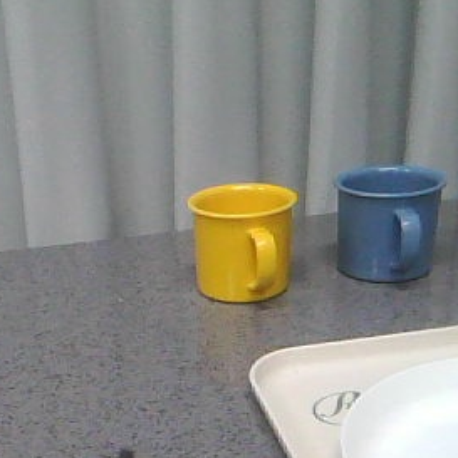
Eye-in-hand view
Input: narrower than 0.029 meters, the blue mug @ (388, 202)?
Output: No.
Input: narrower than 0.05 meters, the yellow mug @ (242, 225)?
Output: No.
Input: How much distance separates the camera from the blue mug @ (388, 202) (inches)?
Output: 22.2 inches from the camera.
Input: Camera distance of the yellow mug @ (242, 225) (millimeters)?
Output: About 552 millimeters from the camera.
